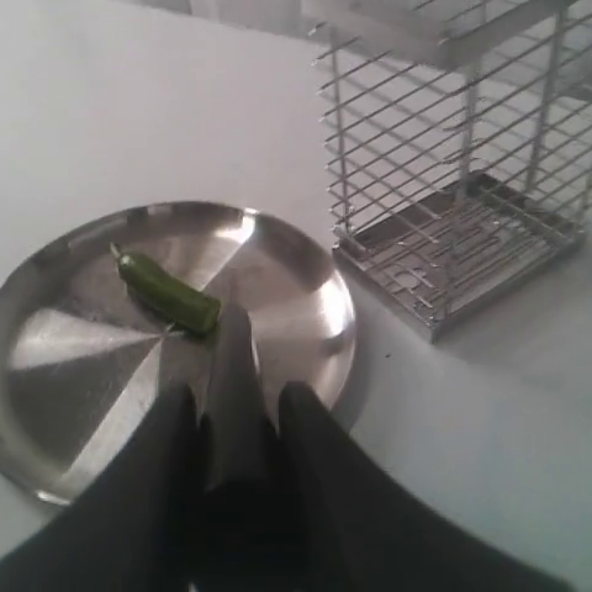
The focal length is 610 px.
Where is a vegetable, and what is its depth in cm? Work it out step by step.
Pixel: (163, 290)
Endpoints: (149, 307), (170, 274)
Apparent span = √((170 - 149)² + (307 - 274)²) = 39 px
Physical span ≈ 2.8 cm
Distance = focal length × physical span / apparent span = 610 × 2.8 / 39 = 43.8 cm
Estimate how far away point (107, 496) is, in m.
0.074
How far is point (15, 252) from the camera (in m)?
0.506
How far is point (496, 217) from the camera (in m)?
0.473
